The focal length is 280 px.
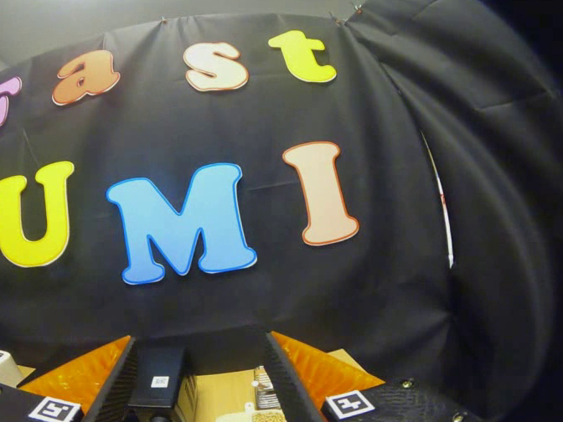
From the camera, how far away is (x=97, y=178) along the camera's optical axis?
555 mm

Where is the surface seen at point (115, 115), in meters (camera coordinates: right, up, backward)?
(-0.420, 0.309, -0.576)

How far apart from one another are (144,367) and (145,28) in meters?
1.116

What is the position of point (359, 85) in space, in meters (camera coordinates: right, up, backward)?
(0.291, 0.451, -0.767)

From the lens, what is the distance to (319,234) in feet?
2.304

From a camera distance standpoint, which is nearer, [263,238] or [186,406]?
[186,406]

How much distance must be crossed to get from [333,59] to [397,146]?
37.5 cm

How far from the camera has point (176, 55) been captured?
63.6 cm

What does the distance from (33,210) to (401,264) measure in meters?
1.095

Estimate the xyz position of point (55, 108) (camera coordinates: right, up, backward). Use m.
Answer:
(-0.621, 0.375, -0.524)

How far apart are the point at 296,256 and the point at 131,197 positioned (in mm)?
452

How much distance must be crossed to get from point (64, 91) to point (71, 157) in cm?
27.4

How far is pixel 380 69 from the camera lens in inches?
30.41

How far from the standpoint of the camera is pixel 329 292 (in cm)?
70.5

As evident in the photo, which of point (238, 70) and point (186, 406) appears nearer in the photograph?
point (186, 406)

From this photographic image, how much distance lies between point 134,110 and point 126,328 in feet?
2.233

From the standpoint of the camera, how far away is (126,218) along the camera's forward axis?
0.571 m

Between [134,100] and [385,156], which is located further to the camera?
[385,156]

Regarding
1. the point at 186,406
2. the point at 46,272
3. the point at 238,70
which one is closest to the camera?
the point at 186,406

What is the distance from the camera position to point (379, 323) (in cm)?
74.7

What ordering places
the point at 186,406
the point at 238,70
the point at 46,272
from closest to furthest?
1. the point at 186,406
2. the point at 46,272
3. the point at 238,70

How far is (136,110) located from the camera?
592 millimetres

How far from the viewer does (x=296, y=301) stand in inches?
26.75
